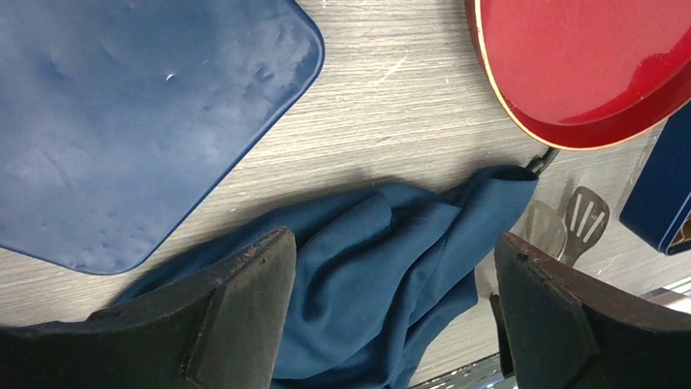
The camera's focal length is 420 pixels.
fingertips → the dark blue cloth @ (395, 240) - 13.5 cm
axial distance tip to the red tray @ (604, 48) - 20.0 cm
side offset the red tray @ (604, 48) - 15.8 cm right
